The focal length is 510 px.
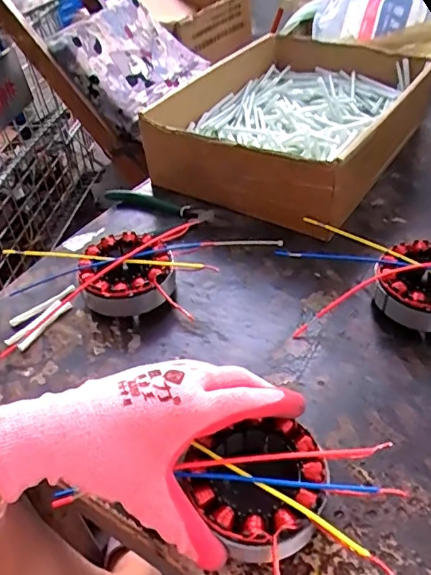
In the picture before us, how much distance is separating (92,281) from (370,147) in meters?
0.302

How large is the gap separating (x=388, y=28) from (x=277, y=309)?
54.4cm

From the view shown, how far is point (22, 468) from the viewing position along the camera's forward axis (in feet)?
0.858

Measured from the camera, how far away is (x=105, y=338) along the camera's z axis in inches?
17.28

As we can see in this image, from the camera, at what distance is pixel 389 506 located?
323 mm

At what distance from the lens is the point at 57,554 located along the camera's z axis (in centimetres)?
42.7

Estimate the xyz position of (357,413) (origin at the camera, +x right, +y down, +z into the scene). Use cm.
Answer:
(10.4, 9.2, 37.4)

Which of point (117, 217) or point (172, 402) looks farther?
point (117, 217)

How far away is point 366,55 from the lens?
69.2 cm

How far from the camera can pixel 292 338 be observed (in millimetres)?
427

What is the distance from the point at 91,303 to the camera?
47.6cm

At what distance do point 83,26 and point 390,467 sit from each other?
44.37 inches

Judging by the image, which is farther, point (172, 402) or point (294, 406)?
point (294, 406)

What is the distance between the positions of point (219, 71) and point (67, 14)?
846mm

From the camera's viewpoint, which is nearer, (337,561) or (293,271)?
(337,561)

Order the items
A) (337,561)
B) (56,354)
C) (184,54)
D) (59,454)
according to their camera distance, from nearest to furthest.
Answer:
1. (59,454)
2. (337,561)
3. (56,354)
4. (184,54)

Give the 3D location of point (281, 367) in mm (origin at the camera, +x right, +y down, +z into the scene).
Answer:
(53, 64, 405)

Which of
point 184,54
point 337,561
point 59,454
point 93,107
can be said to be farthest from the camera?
point 184,54

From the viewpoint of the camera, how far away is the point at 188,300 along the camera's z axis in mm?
469

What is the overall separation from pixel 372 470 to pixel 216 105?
0.486 metres

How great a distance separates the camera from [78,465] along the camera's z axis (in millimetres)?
267

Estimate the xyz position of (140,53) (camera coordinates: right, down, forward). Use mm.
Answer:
(-175, -547, 1179)

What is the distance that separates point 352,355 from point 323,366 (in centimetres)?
2.8
